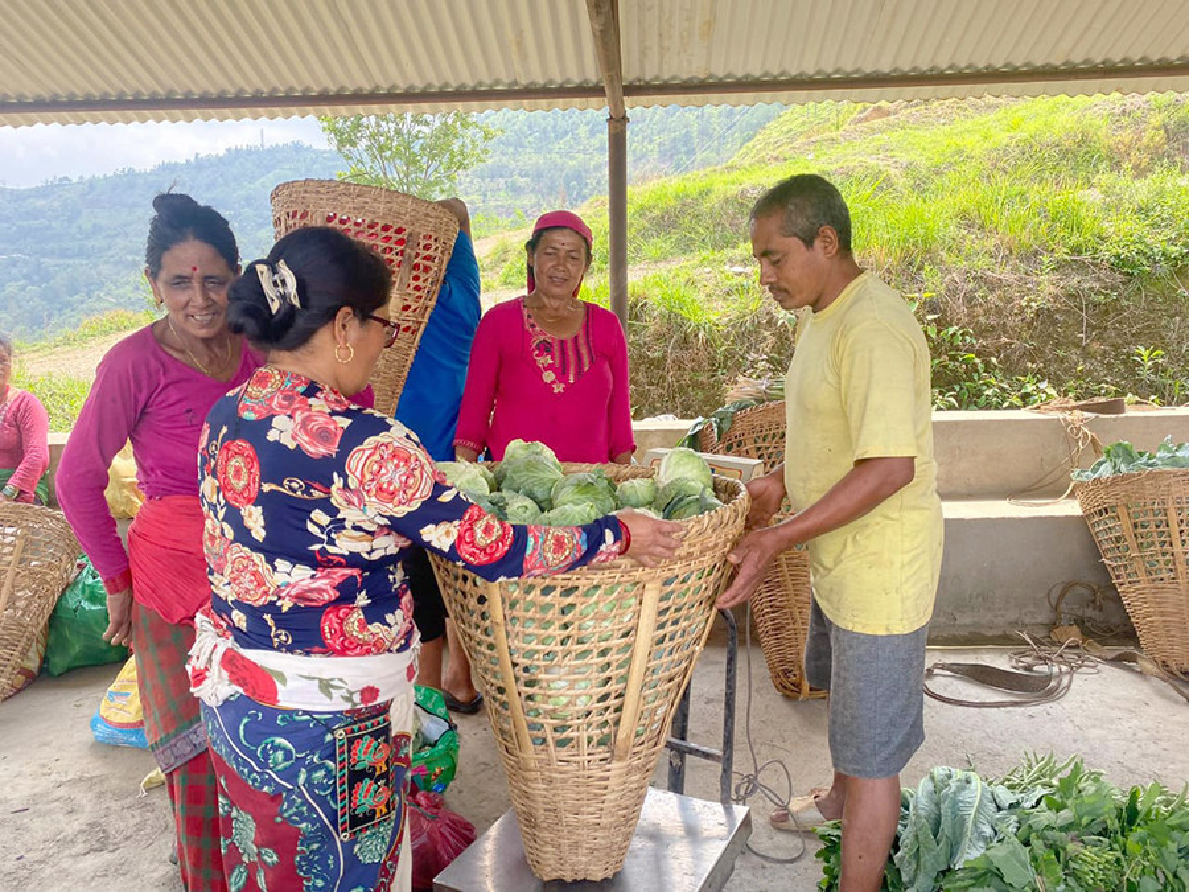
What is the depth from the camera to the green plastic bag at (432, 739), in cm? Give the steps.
Edge pixels: (438, 689), (433, 792)
Actual span across the line of sight ≈ 31.8 cm
Apparent span = √((438 - 433)² + (792 - 689)²) = 103 px
Focal length ≈ 850 px
Distance from the camera = focal length · actual span / apparent span = 850 · 31.8 / 103 = 262.4 cm
